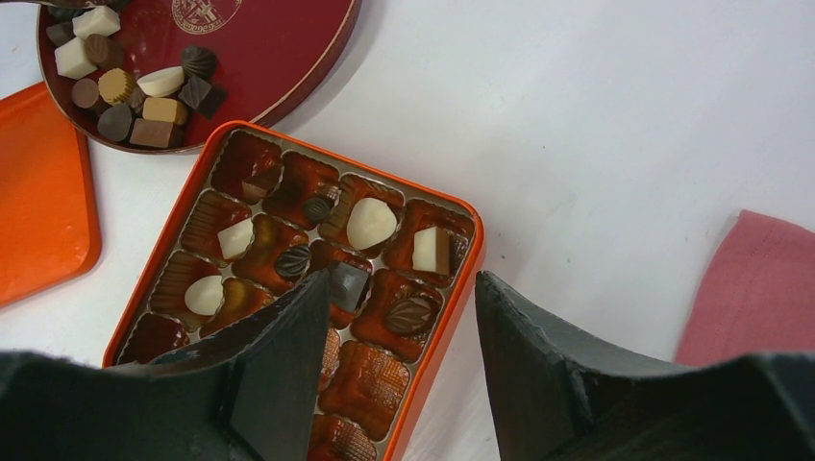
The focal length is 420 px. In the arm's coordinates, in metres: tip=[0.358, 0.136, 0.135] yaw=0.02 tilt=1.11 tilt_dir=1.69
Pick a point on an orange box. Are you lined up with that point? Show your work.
Orange box: at (244, 151)
Where the gripper would land if lowered straight down: (436, 296)
Gap right in the picture ≈ -0.124 m
Gap up in the picture ≈ 0.095 m
Picture right, in the arm's axes = (cos(yaw), sin(yaw)) = (cos(0.02), sin(0.02)) = (1.000, 0.020)
Picture up, in the arm's axes = (-sin(yaw), cos(yaw)) = (-0.020, 1.000)
Move = gap right × picture right + gap up × picture up = -0.124 × (1.000, 0.020) + 0.095 × (-0.020, 1.000) = (-0.126, 0.093) m
Target = tip + move = (0.358, 0.136) + (-0.126, 0.093) = (0.232, 0.229) m
Distance to move = √((-0.126)² + 0.093²) = 0.157 m
Lined up (within 0.02 m)? 0.157 ≥ 0.02, so no
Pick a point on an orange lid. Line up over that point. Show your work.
Orange lid: at (49, 228)
Where the gripper would land if lowered straight down: (436, 296)
Gap right in the picture ≈ -0.329 m
Gap up in the picture ≈ 0.061 m
Picture right, in the arm's axes = (cos(yaw), sin(yaw)) = (cos(0.02), sin(0.02)) = (1.000, 0.020)
Picture up, in the arm's axes = (-sin(yaw), cos(yaw)) = (-0.020, 1.000)
Move = gap right × picture right + gap up × picture up = -0.329 × (1.000, 0.020) + 0.061 × (-0.020, 1.000) = (-0.330, 0.054) m
Target = tip + move = (0.358, 0.136) + (-0.330, 0.054) = (0.028, 0.190) m
Distance to move = √((-0.330)² + 0.054²) = 0.334 m
Already lined up (within 0.02 m)? 0.334 ≥ 0.02, so no
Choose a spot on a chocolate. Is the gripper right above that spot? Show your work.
Chocolate: at (202, 96)
Where the gripper would land if lowered straight down: (436, 296)
Gap right in the picture ≈ -0.178 m
Gap up in the picture ≈ 0.153 m
Picture right, in the arm's axes = (cos(yaw), sin(yaw)) = (cos(0.02), sin(0.02)) = (1.000, 0.020)
Picture up, in the arm's axes = (-sin(yaw), cos(yaw)) = (-0.020, 1.000)
Move = gap right × picture right + gap up × picture up = -0.178 × (1.000, 0.020) + 0.153 × (-0.020, 1.000) = (-0.181, 0.149) m
Target = tip + move = (0.358, 0.136) + (-0.181, 0.149) = (0.177, 0.285) m
Distance to move = √((-0.181)² + 0.149²) = 0.234 m
Lined up (within 0.02 m)? 0.234 ≥ 0.02, so no
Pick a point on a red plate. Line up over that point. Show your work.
Red plate: at (276, 38)
Where the gripper would land if lowered straight down: (436, 296)
Gap right in the picture ≈ -0.128 m
Gap up in the picture ≈ 0.206 m
Picture right, in the arm's axes = (cos(yaw), sin(yaw)) = (cos(0.02), sin(0.02)) = (1.000, 0.020)
Picture up, in the arm's axes = (-sin(yaw), cos(yaw)) = (-0.020, 1.000)
Move = gap right × picture right + gap up × picture up = -0.128 × (1.000, 0.020) + 0.206 × (-0.020, 1.000) = (-0.132, 0.203) m
Target = tip + move = (0.358, 0.136) + (-0.132, 0.203) = (0.226, 0.339) m
Distance to move = √((-0.132)² + 0.203²) = 0.242 m
Already lined up (within 0.02 m)? 0.242 ≥ 0.02, so no
